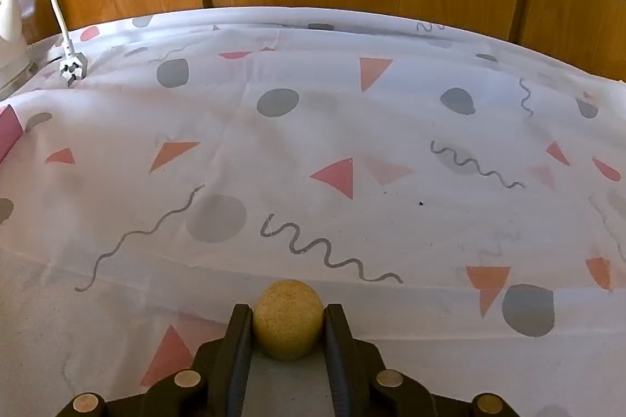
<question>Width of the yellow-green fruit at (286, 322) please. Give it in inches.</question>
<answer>0.9 inches.</answer>
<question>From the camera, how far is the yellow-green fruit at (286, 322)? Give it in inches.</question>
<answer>4.3 inches.</answer>
